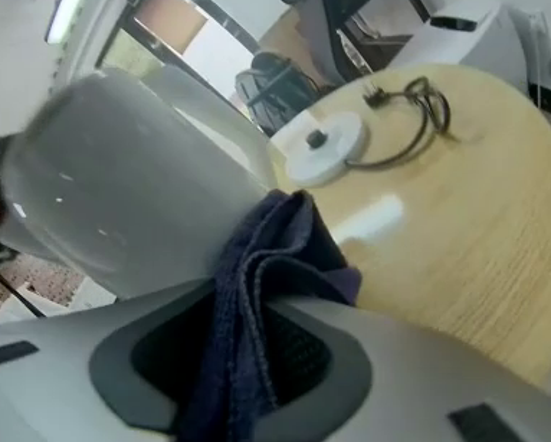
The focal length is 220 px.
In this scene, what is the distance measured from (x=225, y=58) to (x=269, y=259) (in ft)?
8.999

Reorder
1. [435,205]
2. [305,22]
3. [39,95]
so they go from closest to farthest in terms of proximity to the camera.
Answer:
[435,205] < [305,22] < [39,95]

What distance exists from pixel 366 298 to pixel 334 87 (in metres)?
1.202

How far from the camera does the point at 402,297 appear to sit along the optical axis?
0.155 meters

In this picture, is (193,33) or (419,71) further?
(193,33)

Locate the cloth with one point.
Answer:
[253, 314]

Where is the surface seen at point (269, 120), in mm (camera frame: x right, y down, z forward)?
(-16, -471, 948)

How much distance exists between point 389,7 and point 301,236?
1594 millimetres

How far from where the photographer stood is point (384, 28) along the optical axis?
1.071 meters

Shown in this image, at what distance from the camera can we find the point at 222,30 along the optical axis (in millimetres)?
1780

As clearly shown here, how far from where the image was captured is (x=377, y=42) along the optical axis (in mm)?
1133

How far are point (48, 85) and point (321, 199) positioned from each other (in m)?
3.638

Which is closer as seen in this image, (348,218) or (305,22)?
(348,218)

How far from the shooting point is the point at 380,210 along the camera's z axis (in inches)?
8.11

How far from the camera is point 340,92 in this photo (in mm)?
389

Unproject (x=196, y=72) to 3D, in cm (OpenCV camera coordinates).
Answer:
(-92.0, -177.9, 209.2)

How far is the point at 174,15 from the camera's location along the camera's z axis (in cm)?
156.4

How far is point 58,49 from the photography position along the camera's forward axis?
1.213 metres
